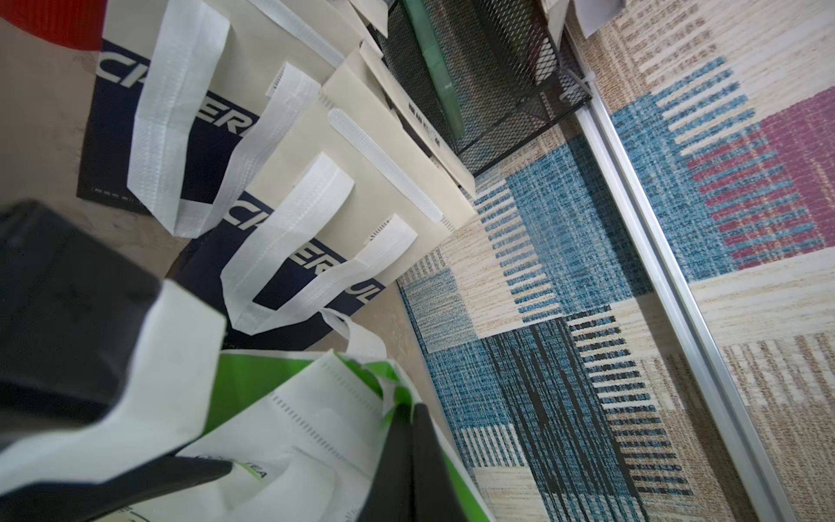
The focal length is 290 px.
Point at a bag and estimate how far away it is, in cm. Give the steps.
Location: (361, 196)
Edge pixels: (267, 159), (377, 293)
Size in pixels = √((377 − 267)² + (293 − 159)²) = 173 px
True size ≈ 11.9 cm
Distance = focal length × true size ÷ size in pixels = 290 × 11.9 ÷ 173 = 19.9 cm
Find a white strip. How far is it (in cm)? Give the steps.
Location: (343, 124)
Edge pixels: (329, 111), (442, 219)
Size in pixels = √((442 − 329)² + (219 − 111)²) = 156 px
True size ≈ 9.4 cm
Distance = focal length × true size ÷ size in pixels = 290 × 9.4 ÷ 156 = 17.5 cm
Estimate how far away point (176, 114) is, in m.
0.16
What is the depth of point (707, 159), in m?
0.33
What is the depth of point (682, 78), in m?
0.33
